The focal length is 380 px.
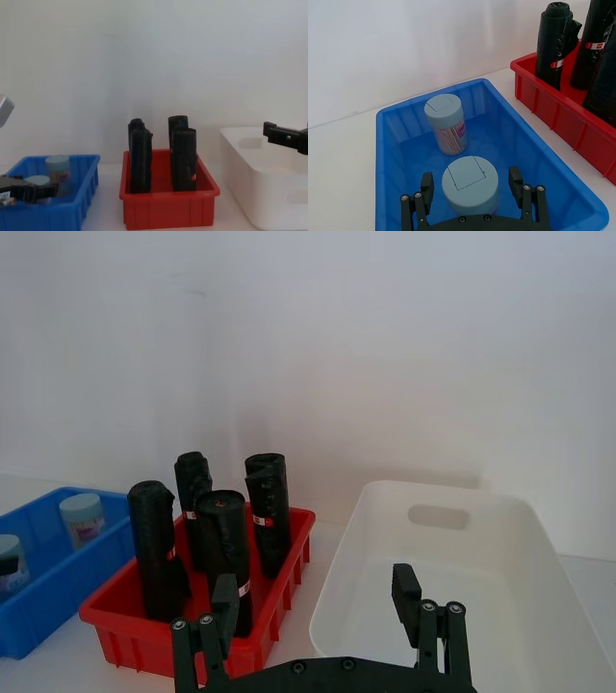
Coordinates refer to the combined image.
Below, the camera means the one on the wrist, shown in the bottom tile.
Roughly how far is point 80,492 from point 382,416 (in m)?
0.469

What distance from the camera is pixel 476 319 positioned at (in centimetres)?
46.1

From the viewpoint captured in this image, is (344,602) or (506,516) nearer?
(344,602)

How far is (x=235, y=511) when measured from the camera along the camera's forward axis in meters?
0.337

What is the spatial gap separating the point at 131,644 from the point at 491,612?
1.245 ft

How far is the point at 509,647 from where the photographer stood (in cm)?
38.2

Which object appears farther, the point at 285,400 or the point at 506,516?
the point at 285,400

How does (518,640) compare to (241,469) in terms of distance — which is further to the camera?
(241,469)

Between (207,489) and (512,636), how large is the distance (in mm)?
374

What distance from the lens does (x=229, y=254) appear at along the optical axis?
51.5 cm

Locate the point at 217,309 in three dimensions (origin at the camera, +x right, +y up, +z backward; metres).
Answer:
(-0.128, 0.222, -0.547)

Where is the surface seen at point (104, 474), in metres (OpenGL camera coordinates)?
(-0.388, -0.022, -0.723)

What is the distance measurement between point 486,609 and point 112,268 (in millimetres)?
692

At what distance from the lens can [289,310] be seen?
1.706ft

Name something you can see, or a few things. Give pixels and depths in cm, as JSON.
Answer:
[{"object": "white box", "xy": [525, 549], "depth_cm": 42.1}]

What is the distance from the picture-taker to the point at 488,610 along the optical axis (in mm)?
428

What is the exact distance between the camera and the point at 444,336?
1.567ft

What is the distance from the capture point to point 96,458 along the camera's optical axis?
0.714 metres
